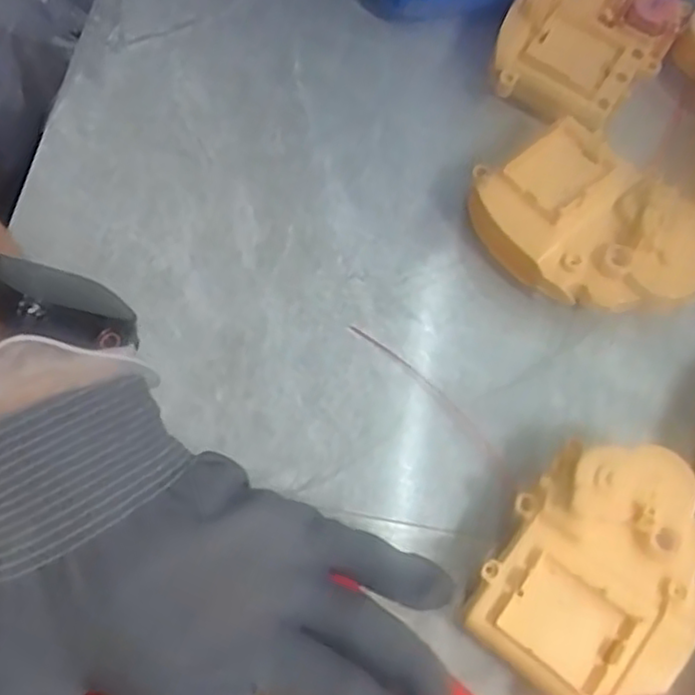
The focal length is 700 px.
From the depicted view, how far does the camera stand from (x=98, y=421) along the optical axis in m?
0.201

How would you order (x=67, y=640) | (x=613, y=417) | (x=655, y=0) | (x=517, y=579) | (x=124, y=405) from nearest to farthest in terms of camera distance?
(x=67, y=640) → (x=124, y=405) → (x=517, y=579) → (x=613, y=417) → (x=655, y=0)

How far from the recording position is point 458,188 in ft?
1.129

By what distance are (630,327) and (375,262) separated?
0.120 metres

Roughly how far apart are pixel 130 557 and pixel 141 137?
0.237m

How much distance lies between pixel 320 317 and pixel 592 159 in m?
0.141

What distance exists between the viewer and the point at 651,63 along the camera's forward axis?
0.363 m

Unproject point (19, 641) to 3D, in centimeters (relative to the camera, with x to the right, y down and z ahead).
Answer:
(-9.0, 8.1, 18.7)

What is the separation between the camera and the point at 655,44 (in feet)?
1.159

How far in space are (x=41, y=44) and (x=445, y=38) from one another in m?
0.201

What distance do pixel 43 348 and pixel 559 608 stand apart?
195 millimetres

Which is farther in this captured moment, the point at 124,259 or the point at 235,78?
the point at 235,78

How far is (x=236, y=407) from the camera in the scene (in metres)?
0.303

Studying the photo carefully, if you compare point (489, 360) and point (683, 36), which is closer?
point (489, 360)

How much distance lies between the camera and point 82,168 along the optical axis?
13.56 inches

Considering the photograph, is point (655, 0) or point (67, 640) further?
point (655, 0)

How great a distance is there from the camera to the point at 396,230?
1.112 feet

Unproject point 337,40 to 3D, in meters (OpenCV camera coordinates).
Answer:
(-0.006, -0.163, 0.377)

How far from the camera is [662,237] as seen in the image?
0.300 m

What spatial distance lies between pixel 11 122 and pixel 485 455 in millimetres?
282

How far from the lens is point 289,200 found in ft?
1.115

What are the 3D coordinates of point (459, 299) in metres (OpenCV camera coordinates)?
(0.052, -0.022, 0.325)

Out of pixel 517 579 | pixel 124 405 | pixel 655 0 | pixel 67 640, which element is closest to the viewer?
pixel 67 640
